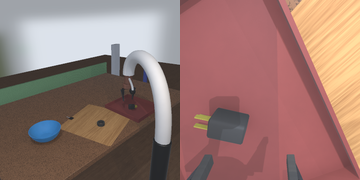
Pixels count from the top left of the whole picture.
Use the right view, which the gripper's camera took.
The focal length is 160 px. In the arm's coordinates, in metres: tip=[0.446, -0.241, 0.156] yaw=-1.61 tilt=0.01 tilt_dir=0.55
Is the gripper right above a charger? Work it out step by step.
Charger: at (225, 125)
Going straight down, the gripper lands at: (259, 111)
Error right in the picture ≈ -0.034 m
Error up in the picture ≈ 0.001 m
Picture right, in the arm's axes = (cos(yaw), sin(yaw)) = (cos(-1.61), sin(-1.61)) = (-0.039, -0.999)
Picture up, in the arm's axes = (-sin(yaw), cos(yaw)) = (0.999, -0.039)
Move = error right × picture right + error up × picture up = -0.034 × (-0.039, -0.999) + 0.001 × (0.999, -0.039) = (0.002, 0.034) m
Goal = tip + move = (0.446, -0.241) + (0.002, 0.034) = (0.448, -0.207) m
Distance to move = √(0.002² + 0.034²) = 0.034 m
Lined up (within 0.02 m)? 0.034 ≥ 0.02, so no
